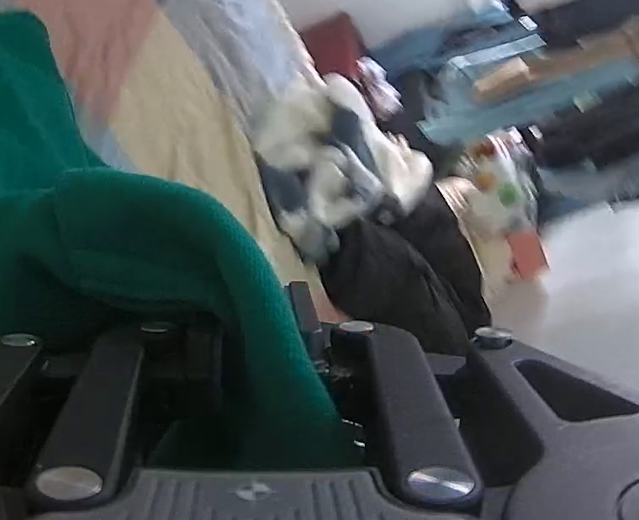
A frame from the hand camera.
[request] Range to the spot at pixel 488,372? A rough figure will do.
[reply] 0.1 m
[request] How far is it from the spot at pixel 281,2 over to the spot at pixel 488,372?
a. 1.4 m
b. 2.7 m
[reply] b
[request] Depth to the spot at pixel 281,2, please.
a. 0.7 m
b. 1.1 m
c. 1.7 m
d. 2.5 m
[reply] d
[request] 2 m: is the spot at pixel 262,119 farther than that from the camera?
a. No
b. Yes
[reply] a
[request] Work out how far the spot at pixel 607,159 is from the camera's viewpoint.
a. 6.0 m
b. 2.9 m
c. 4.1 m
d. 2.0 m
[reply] d
